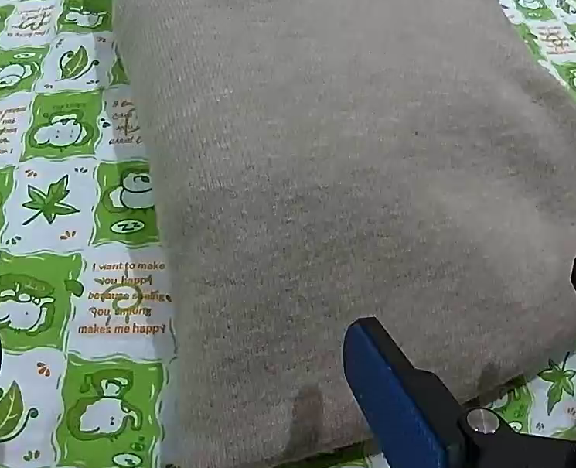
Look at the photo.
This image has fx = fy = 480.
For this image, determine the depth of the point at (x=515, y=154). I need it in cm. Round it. roughly 21cm
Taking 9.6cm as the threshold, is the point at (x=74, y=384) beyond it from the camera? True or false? true
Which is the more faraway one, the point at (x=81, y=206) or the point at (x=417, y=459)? the point at (x=81, y=206)
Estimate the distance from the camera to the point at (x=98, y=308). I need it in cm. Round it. roughly 19cm
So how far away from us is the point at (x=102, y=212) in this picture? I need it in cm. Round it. roughly 21cm
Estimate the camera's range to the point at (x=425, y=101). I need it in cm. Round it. roughly 21cm
